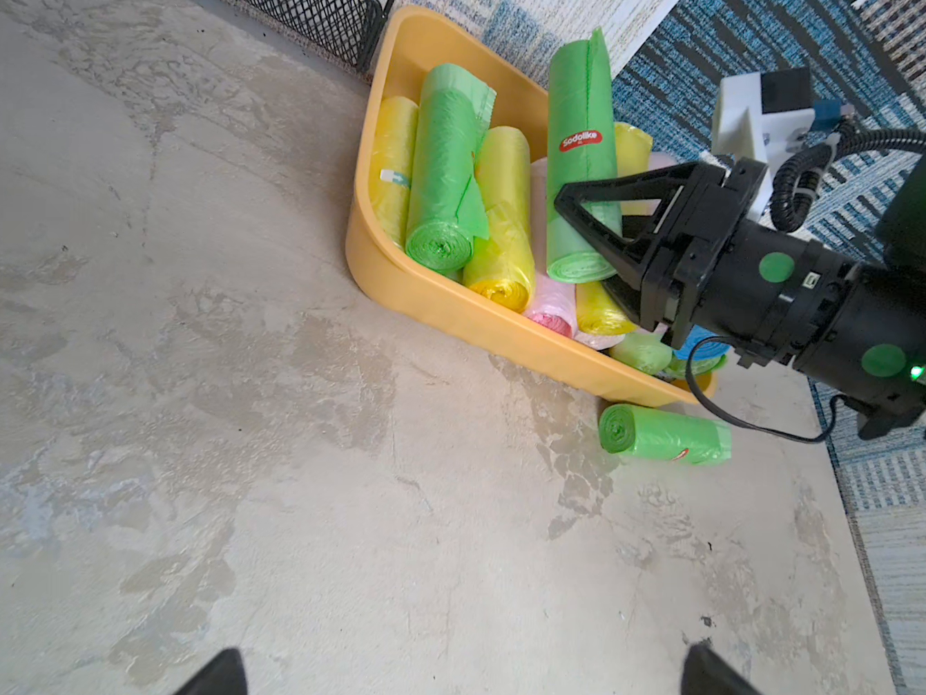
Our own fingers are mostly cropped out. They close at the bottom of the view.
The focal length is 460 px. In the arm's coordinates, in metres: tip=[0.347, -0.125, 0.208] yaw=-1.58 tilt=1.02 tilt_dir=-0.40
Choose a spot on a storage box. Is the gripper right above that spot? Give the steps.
Storage box: pixel (470, 308)
Going straight down, the gripper lands at: (276, 647)
Offset right in the image ≈ 0.074 m
Offset up in the image ≈ 0.183 m
Image right, in the arm's axes = (cos(yaw), sin(yaw)) = (cos(-1.58), sin(-1.58)) = (-0.009, -1.000)
Image up, in the arm's axes = (-sin(yaw), cos(yaw)) = (1.000, -0.009)
Move = offset right × image right + offset up × image up = 0.074 × (-0.009, -1.000) + 0.183 × (1.000, -0.009) = (0.182, -0.076) m
Goal = tip + move = (0.347, -0.125) + (0.182, -0.076) = (0.529, -0.201) m
Distance to move = √(0.182² + (-0.076)²) = 0.197 m
Lined up (within 0.02 m)? 0.197 ≥ 0.02, so no
